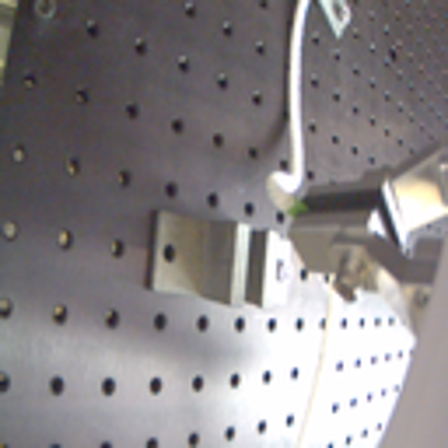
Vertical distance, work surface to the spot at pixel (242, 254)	2.9 cm
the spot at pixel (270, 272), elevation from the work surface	2.9 cm
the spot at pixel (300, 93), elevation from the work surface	0.0 cm
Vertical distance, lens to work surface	16.1 cm
